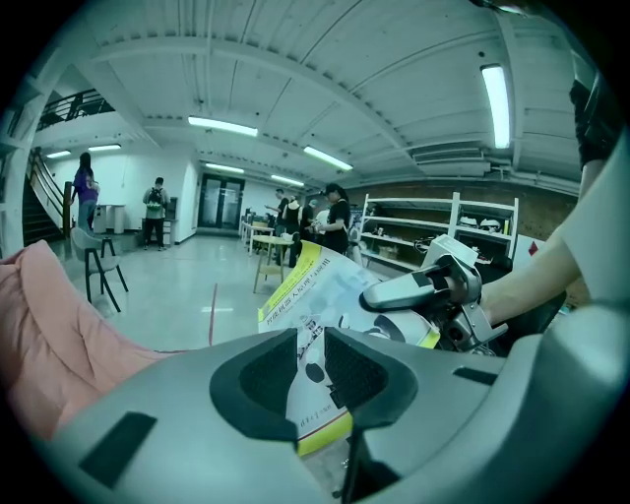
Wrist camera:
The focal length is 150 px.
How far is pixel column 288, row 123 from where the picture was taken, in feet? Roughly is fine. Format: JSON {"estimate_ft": 8}
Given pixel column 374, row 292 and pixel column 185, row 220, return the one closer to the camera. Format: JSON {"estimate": "pixel column 374, row 292"}
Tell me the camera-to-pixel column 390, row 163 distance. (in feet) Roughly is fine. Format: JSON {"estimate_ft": 10}
